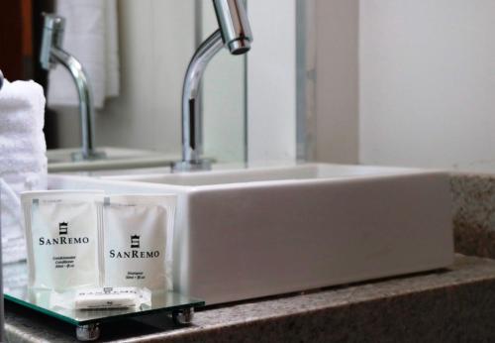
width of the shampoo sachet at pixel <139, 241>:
0.06 m.
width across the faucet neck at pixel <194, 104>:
0.02 m.
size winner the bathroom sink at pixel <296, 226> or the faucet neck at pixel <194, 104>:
The bathroom sink.
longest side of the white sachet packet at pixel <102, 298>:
0.09 m.
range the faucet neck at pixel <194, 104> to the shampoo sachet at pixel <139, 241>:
0.31 m.
